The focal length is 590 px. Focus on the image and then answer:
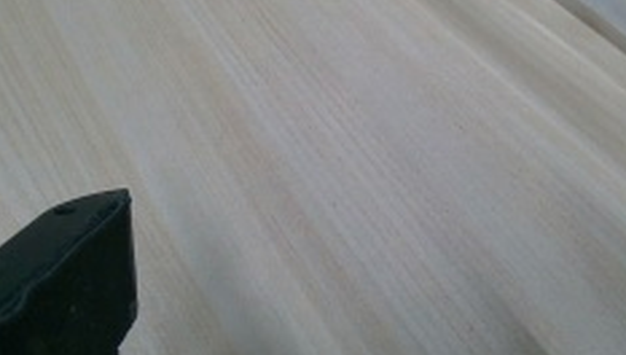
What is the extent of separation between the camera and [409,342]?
0.387 feet

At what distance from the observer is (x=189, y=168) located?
14.2 cm

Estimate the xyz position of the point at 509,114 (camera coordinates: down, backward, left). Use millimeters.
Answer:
(-16, -146, -50)

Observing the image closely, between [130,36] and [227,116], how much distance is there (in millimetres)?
41

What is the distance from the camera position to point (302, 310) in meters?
0.122

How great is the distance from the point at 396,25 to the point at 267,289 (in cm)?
8.3

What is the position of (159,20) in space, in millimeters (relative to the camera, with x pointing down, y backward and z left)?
(-45, -167, 44)

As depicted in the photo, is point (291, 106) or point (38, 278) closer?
point (38, 278)

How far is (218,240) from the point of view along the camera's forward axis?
0.131 m

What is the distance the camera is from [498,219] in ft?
0.431

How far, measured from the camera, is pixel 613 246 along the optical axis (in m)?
0.127

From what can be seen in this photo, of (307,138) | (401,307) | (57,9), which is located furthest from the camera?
(57,9)

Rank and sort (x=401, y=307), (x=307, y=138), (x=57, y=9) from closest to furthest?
(x=401, y=307) → (x=307, y=138) → (x=57, y=9)

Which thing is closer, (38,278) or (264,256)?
(38,278)

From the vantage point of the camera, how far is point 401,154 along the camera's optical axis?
14.1cm

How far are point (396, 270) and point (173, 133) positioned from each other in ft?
0.213

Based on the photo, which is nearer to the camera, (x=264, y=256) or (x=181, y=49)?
(x=264, y=256)

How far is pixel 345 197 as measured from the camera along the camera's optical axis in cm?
13.6

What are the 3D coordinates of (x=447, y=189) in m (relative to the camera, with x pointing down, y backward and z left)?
(0.003, -0.136, -0.031)

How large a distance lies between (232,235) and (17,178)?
0.055 metres

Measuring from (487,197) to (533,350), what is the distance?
3.5 centimetres

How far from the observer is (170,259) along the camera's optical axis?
0.130 m
